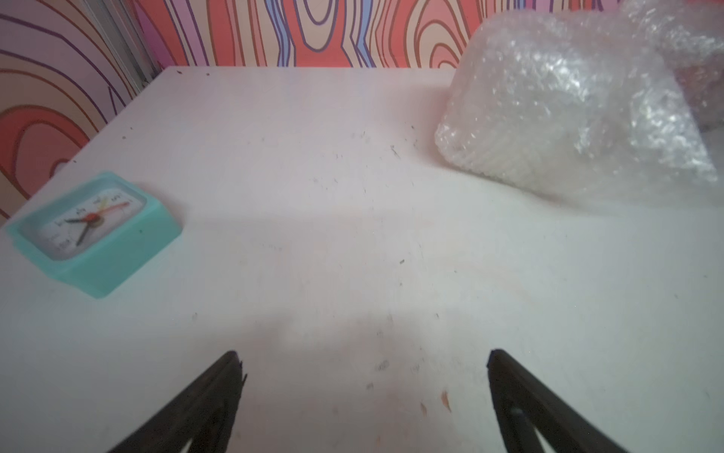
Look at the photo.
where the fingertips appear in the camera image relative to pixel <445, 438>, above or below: Above
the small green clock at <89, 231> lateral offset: Left 16.6 centimeters
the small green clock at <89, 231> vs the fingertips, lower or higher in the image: Higher
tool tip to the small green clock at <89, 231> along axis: 7.3 centimeters
